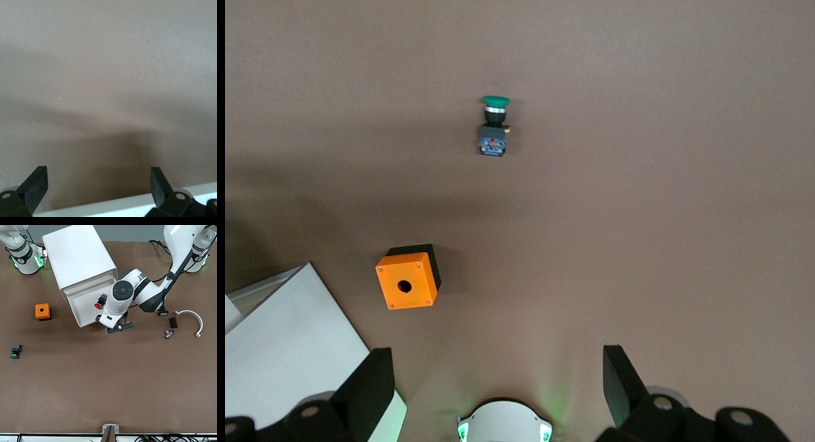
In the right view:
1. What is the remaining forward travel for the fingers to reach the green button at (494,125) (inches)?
About 13.6 in
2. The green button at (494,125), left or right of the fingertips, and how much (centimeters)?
2.5 cm left
